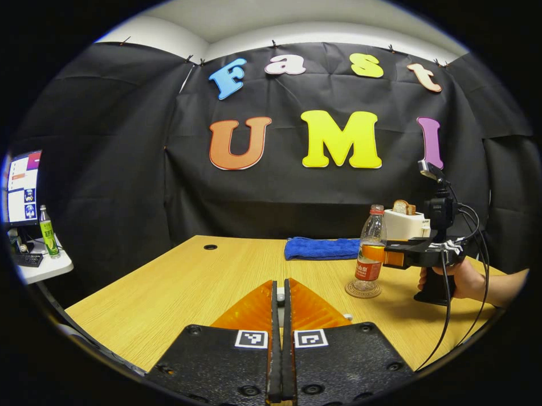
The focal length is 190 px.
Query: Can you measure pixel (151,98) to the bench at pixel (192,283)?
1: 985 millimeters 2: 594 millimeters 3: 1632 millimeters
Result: 1: 985 millimeters
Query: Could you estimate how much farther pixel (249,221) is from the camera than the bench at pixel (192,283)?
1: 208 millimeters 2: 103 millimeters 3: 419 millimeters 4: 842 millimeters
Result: 3: 419 millimeters
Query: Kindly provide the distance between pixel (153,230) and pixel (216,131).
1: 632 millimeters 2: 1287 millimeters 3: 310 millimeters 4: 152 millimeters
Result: 1: 632 millimeters
